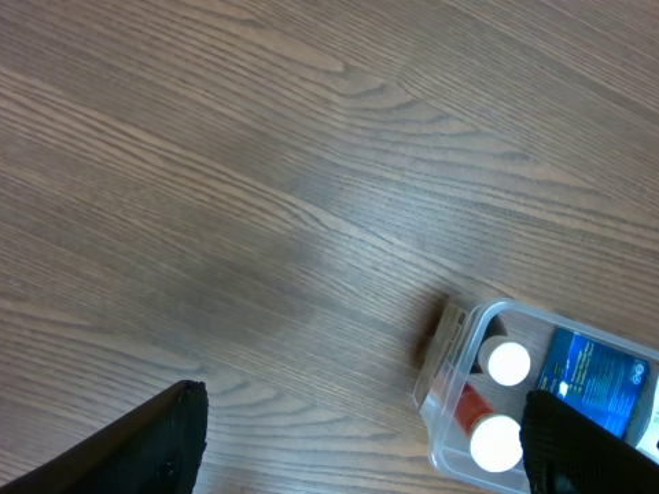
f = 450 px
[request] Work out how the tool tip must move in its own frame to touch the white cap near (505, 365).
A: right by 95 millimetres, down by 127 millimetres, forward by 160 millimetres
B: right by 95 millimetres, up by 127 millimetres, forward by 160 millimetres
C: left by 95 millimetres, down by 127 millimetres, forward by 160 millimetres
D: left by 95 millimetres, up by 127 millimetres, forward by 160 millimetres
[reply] A: right by 95 millimetres, down by 127 millimetres, forward by 160 millimetres
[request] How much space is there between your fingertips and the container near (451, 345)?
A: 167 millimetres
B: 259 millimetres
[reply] B: 259 millimetres
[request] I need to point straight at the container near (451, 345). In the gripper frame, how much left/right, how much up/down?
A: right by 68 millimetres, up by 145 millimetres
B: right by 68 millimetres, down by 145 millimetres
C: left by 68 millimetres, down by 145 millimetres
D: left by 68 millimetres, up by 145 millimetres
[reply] B: right by 68 millimetres, down by 145 millimetres
